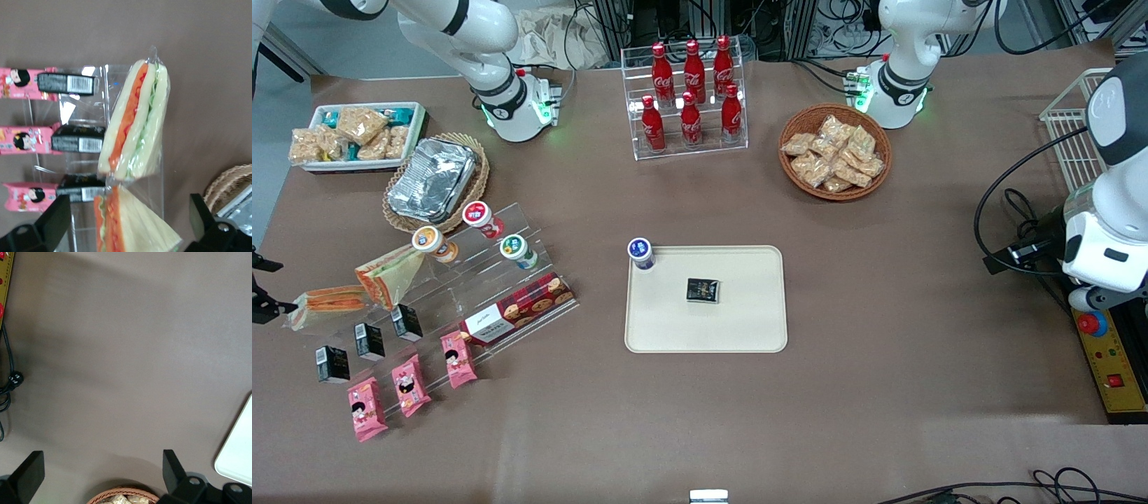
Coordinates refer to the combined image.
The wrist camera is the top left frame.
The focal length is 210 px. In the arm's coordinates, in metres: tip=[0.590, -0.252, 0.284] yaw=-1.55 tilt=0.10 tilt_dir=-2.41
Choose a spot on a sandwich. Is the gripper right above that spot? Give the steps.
Sandwich: pixel (134, 121)
Spot straight below the gripper: (131, 169)
Error right in the picture ≈ 0.005 m
Error up in the picture ≈ 0.043 m
Picture right, in the arm's axes = (cos(yaw), sin(yaw)) = (cos(-1.55), sin(-1.55)) = (0.021, -1.000)
Picture up, in the arm's axes = (-sin(yaw), cos(yaw)) = (1.000, 0.021)
Move = error right × picture right + error up × picture up = 0.005 × (0.021, -1.000) + 0.043 × (1.000, 0.021) = (0.043, -0.004) m
Target = tip + move = (0.590, -0.252) + (0.043, -0.004) = (0.633, -0.256) m
Length of the move = √(0.043² + (-0.004)²) = 0.043 m
Lined up (within 0.02 m)? 0.043 ≥ 0.02, so no
